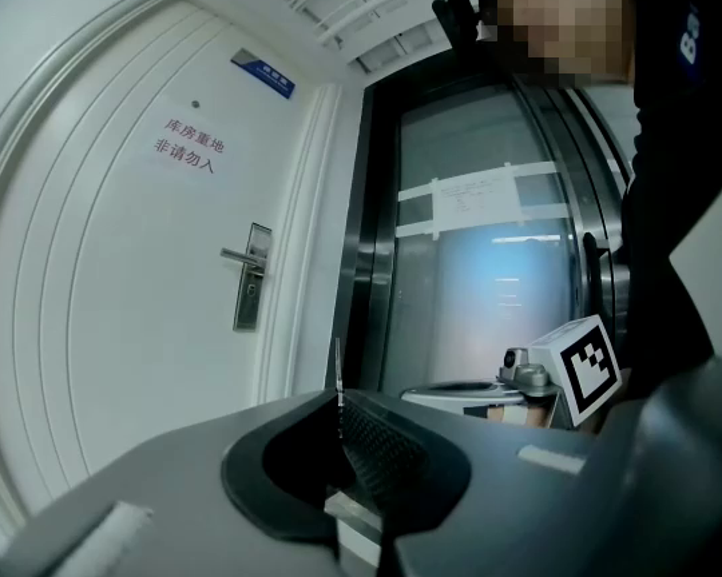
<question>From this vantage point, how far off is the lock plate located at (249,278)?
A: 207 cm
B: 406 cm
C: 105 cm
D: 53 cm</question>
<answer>D</answer>
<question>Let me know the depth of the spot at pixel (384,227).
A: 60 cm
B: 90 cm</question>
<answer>B</answer>
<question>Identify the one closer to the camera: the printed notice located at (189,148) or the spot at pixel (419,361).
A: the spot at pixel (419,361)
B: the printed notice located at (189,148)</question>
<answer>B</answer>
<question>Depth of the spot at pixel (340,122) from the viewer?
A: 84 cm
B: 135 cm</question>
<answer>A</answer>
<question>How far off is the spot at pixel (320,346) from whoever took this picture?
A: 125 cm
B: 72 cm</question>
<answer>B</answer>
